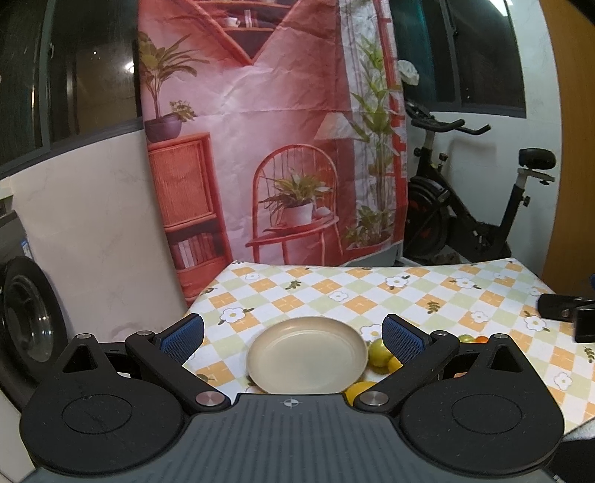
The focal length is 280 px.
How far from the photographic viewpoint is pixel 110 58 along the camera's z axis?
856 mm

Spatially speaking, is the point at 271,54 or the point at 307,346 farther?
the point at 271,54

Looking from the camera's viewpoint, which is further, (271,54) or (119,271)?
(119,271)

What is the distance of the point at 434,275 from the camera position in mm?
654

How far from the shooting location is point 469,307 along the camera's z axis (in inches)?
20.01

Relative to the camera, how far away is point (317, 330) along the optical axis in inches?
19.97

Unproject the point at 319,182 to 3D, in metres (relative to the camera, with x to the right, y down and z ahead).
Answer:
(0.118, -0.290, 1.159)

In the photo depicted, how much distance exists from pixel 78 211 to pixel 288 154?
0.925 meters

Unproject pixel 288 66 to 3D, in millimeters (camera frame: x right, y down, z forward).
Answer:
(-14, -718, 913)

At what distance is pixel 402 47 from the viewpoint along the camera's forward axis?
162.1cm

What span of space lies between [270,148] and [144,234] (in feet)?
2.162

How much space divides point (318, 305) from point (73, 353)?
21.74 inches

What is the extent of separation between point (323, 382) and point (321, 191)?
2.981ft

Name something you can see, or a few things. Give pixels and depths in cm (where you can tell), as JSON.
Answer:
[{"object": "pink printed backdrop", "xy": [268, 130], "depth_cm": 96.3}, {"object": "green fruit", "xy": [379, 351]}, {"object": "exercise bike", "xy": [464, 207], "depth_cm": 126.3}]

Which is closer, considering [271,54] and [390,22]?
[271,54]

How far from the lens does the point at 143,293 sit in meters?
1.174

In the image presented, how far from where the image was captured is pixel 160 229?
1.135m

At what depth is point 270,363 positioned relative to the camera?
442 mm
